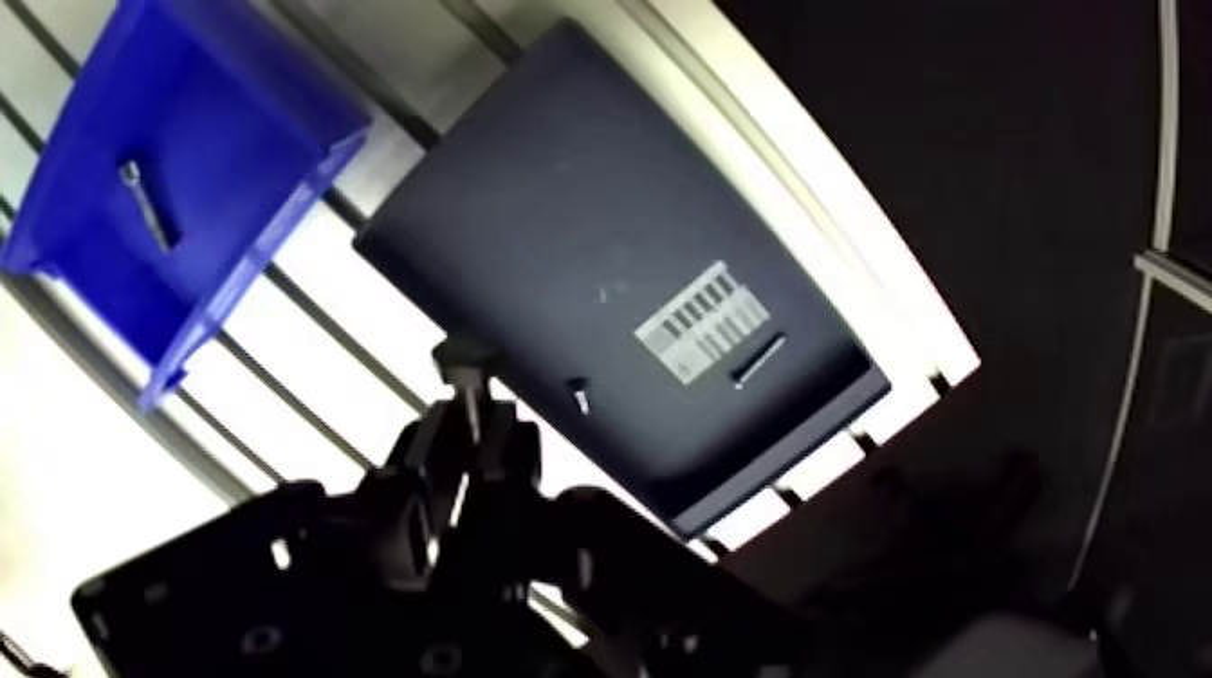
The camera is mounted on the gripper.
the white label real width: 5.0 centimeters
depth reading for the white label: 30.2 centimeters
